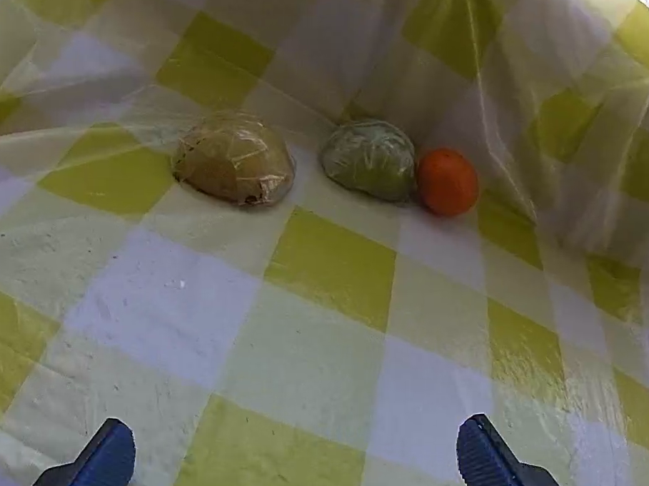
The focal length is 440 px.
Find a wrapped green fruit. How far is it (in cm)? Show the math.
Position in the image: (369, 158)
Edge pixels: (324, 142), (415, 171)
Span in pixels = √((415 - 324)² + (171 - 142)²) = 96 px
Real span ≈ 5.5 cm
Distance = focal length × real span / span in pixels = 440 × 5.5 / 96 = 25.2 cm
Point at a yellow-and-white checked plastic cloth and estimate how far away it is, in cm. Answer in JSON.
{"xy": [332, 332], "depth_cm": 17.6}
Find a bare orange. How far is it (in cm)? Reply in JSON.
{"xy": [448, 180], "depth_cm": 24.1}
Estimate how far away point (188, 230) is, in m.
0.184
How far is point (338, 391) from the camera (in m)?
0.160
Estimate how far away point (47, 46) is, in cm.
18.1
